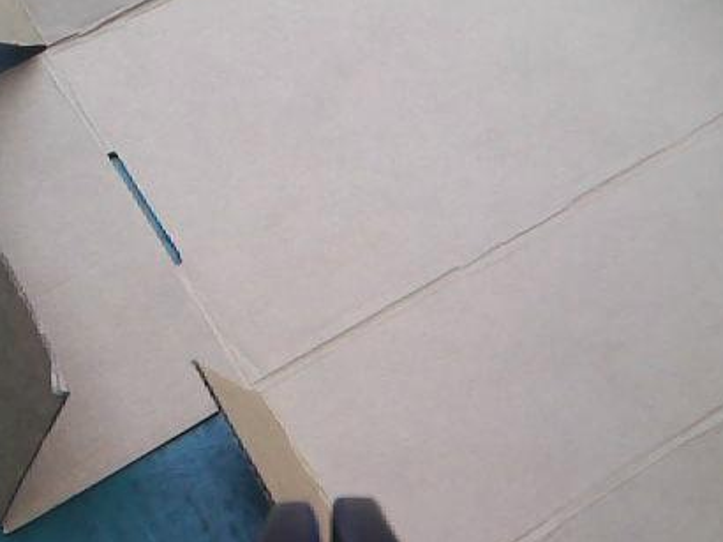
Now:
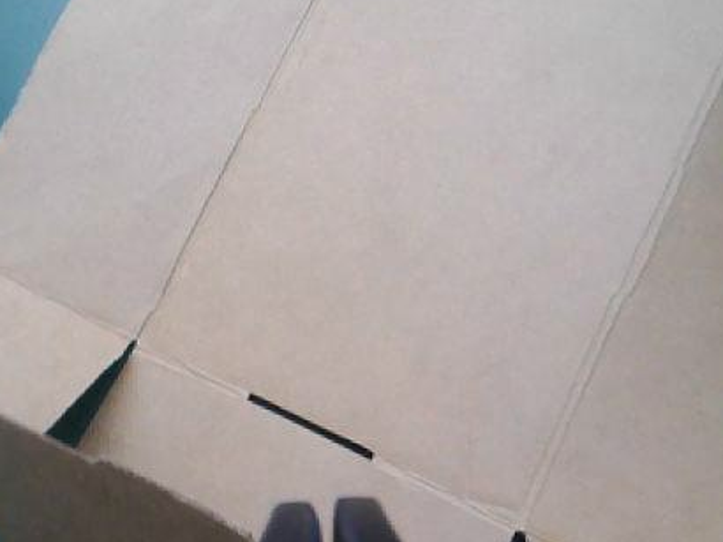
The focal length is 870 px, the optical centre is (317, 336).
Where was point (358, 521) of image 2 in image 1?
on the gripper
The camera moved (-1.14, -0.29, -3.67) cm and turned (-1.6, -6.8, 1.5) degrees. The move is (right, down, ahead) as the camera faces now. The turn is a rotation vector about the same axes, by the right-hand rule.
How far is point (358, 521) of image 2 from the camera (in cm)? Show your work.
In image 1: it moves with the camera, so can't triangulate
Estimated depth: about 10.8 cm
